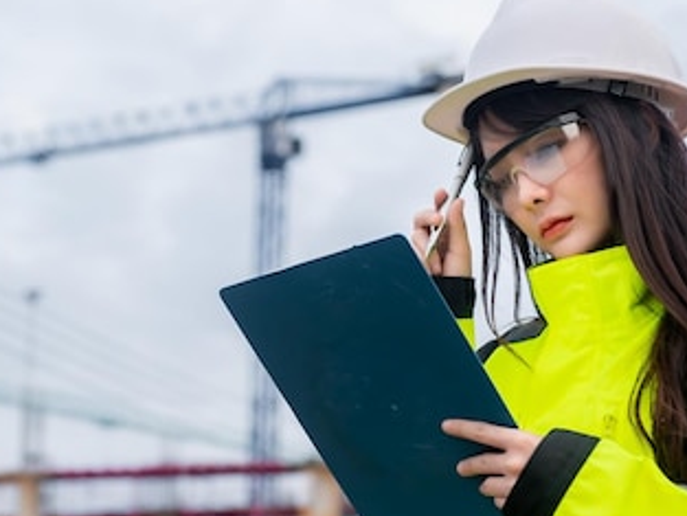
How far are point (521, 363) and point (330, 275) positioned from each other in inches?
18.1

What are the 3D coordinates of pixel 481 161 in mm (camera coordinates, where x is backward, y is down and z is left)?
(-2485, -134, -191)

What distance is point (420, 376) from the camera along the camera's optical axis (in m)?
2.03

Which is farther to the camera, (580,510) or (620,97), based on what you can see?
(620,97)

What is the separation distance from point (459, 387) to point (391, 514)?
232 millimetres

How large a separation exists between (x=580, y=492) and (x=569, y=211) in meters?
0.48

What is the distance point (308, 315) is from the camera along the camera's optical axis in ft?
6.77

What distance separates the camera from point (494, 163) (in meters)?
2.41

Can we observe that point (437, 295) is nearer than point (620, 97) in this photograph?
Yes

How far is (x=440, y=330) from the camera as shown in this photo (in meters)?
1.99

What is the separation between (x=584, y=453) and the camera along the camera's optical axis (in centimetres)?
197

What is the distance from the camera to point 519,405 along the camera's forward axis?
92.1 inches

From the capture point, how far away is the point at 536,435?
2028 mm

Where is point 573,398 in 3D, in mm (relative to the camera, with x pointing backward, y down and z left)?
(-2215, 172, -282)

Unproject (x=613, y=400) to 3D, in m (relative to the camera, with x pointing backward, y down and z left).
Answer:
(-2.18, 0.17, -0.32)

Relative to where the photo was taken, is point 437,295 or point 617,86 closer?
point 437,295

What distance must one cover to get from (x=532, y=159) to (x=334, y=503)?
1709cm

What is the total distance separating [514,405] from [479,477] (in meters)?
0.29

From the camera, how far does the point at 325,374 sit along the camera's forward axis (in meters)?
2.09

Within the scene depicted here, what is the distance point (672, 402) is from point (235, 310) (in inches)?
20.5

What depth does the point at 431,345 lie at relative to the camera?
201 cm
